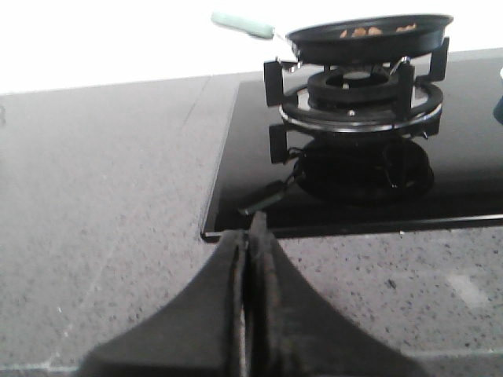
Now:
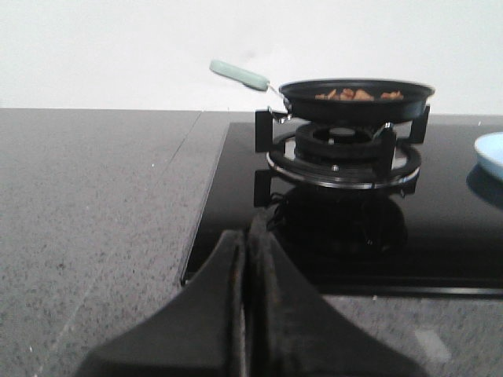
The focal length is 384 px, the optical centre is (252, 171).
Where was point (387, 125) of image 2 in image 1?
[404, 59]
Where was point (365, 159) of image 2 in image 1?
[383, 100]
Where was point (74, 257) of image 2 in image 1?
[95, 222]
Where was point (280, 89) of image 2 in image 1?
[288, 36]
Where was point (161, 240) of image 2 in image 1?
[179, 200]
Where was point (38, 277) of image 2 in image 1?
[61, 244]
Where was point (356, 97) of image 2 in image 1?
[368, 35]
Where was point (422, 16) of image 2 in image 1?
out of view
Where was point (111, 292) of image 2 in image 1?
[133, 251]
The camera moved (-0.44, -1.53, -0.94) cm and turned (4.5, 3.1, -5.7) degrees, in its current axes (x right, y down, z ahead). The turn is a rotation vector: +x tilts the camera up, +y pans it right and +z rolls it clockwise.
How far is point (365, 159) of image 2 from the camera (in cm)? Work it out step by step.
Same point in image 1: (383, 100)
Lens distortion: small
Without the rotation = (383, 100) rotated by (-4.5, -3.1, 5.7) degrees = (364, 144)
Disparity in y = 144 − 159 = -15 px
Pixels from centre = 144 − 171 = -27 px
Depth = (focal length × move down − pixels from centre × move ahead) ÷ disparity = (384 × (-1.53) − (-27) × (-0.94)) ÷ (-15) = (-587.52 − 25.38) ÷ (-15) = -612.9 ÷ (-15) = 40.9 cm
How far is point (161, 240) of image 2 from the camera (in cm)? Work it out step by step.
Same point in image 1: (179, 200)
Lens distortion: small
Without the rotation = (179, 200) rotated by (-4.5, -3.1, 5.7) degrees = (152, 222)
Disparity in y = 222 − 240 = -18 px
Pixels from centre = 222 − 171 = 51 px
Depth = (focal length × move down − pixels from centre × move ahead) ÷ disparity = (384 × (-1.53) − 51 × (-0.94)) ÷ (-18) = (-587.52 − (-47.94)) ÷ (-18) = -539.58 ÷ (-18) = 30.0 cm
